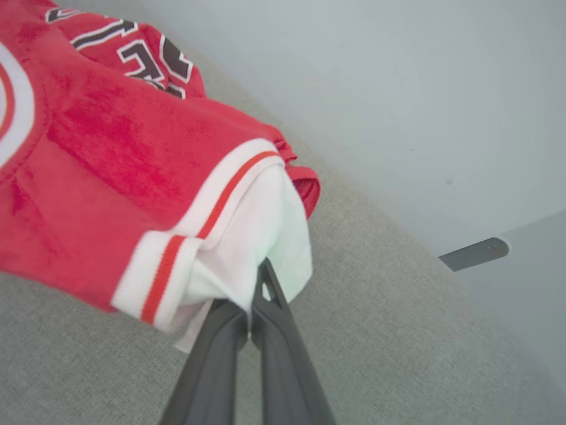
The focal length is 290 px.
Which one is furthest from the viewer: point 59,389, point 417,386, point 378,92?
point 378,92

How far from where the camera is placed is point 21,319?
0.154 m

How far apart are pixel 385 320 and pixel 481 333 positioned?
0.104m

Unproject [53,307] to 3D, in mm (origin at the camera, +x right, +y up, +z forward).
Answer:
(-144, -59, 162)

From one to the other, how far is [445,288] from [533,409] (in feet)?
0.408

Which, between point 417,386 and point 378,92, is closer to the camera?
point 417,386

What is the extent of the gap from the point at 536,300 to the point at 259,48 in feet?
1.965

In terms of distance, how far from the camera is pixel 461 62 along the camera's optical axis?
331 mm

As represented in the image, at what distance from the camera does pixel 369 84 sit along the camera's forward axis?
1.309ft

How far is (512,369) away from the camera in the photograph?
267 millimetres

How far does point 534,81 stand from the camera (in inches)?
12.09

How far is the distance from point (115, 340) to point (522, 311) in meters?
0.641

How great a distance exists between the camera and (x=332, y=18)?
37.4cm

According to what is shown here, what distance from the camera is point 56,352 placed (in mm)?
153

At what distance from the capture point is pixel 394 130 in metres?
0.417

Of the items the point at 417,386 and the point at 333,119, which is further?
the point at 333,119

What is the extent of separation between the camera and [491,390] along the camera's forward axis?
0.810 feet

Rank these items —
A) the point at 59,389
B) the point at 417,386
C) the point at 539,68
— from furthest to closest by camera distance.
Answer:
the point at 539,68 → the point at 417,386 → the point at 59,389

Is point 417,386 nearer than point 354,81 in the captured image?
Yes

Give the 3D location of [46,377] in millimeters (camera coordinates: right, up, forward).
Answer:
(-138, -96, 146)

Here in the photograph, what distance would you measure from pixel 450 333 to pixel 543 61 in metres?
0.264

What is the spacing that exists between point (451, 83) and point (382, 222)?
0.589ft

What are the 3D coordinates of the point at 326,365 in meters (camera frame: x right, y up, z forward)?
(0.031, -0.110, 0.205)
